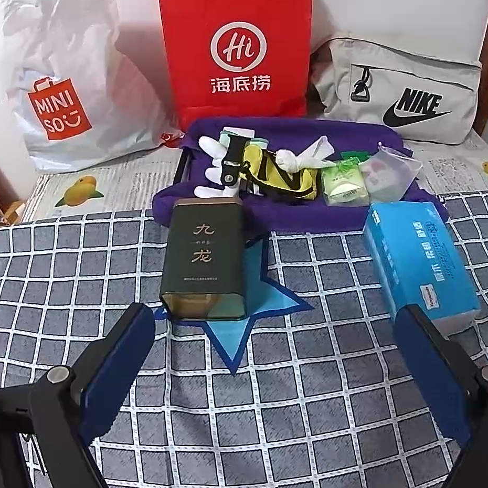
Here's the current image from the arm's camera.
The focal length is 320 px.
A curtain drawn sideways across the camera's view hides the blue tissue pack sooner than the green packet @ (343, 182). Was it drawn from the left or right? right
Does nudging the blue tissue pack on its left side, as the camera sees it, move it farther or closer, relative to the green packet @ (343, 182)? farther
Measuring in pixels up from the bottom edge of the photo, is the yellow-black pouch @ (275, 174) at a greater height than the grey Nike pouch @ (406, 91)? no
